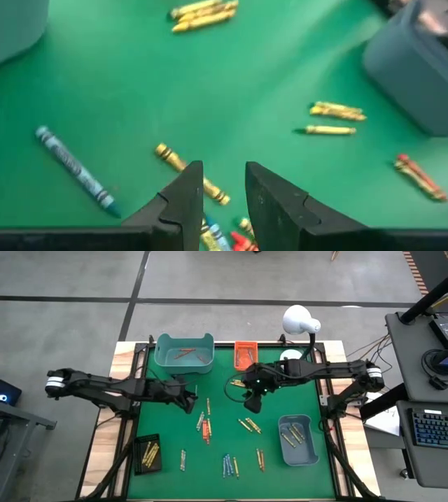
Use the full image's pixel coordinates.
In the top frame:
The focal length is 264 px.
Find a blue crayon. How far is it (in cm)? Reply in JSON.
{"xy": [73, 169], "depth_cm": 19.9}
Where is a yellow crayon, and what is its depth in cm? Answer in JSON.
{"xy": [172, 158], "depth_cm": 22.8}
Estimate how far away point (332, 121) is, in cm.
33.4
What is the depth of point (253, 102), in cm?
29.5
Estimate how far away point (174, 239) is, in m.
0.049
